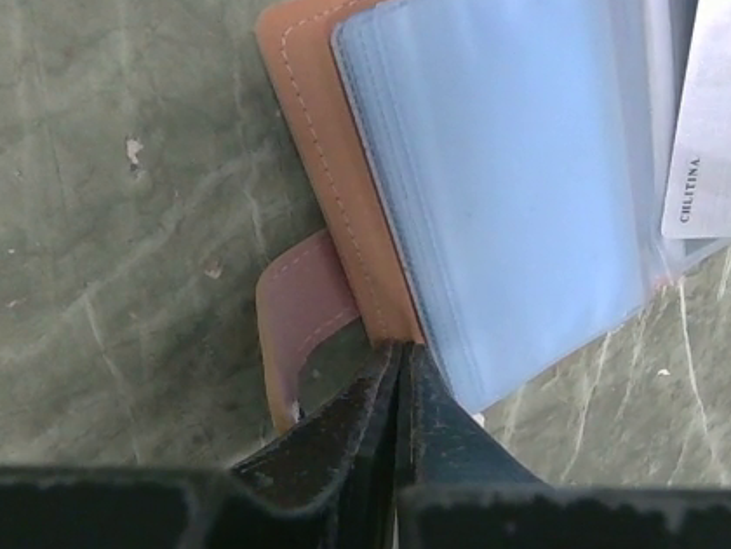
the spot at pixel (423, 119) distance from viewpoint: 13cm
the card holder at pixel (310, 65) depth: 12cm
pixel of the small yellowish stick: No small yellowish stick in this image
